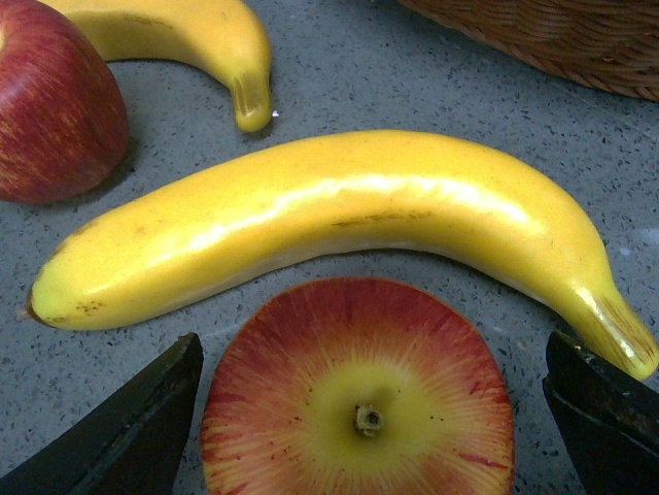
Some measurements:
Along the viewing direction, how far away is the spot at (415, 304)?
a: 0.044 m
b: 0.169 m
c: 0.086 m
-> c: 0.086 m
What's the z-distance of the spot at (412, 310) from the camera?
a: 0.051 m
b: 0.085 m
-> b: 0.085 m
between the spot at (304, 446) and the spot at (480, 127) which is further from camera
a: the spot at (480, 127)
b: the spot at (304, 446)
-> a: the spot at (480, 127)
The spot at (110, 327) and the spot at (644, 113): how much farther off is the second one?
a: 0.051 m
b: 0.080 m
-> a: 0.051 m
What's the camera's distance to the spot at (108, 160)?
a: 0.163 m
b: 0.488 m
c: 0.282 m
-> a: 0.163 m
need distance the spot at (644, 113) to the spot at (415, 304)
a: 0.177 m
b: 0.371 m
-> a: 0.177 m
